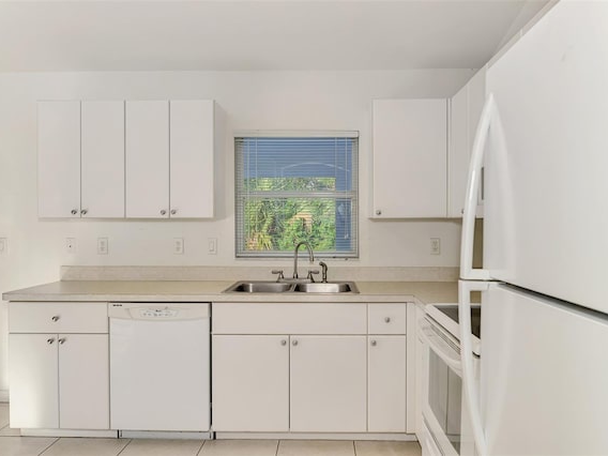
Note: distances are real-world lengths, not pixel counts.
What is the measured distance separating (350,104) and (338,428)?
211 centimetres

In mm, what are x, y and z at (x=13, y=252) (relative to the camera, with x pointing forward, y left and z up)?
(3274, 2082, -173)

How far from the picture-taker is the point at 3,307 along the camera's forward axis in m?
3.29

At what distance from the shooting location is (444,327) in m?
1.73

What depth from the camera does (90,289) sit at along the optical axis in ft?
9.10

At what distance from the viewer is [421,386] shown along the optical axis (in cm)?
242

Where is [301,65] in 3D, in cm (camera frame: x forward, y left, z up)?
(306, 2, 111)

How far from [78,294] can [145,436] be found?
0.92 metres

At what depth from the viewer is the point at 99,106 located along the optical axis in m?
2.90

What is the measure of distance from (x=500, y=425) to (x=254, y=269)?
2379 mm

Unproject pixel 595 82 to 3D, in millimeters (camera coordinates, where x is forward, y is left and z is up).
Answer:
(610, -407, 203)

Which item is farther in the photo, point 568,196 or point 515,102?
point 515,102

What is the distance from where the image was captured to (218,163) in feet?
10.1

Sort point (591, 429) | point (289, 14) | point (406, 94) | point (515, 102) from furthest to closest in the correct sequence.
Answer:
point (406, 94) → point (289, 14) → point (515, 102) → point (591, 429)

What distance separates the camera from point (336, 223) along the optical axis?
3216 mm

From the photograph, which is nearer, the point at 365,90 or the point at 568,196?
the point at 568,196

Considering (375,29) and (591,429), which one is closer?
(591,429)

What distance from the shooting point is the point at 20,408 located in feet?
8.74

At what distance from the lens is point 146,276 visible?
318 centimetres

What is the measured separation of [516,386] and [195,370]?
2081 millimetres

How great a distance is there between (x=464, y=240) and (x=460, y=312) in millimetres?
164

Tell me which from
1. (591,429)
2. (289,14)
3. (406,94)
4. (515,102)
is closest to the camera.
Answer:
(591,429)

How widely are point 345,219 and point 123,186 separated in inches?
59.1
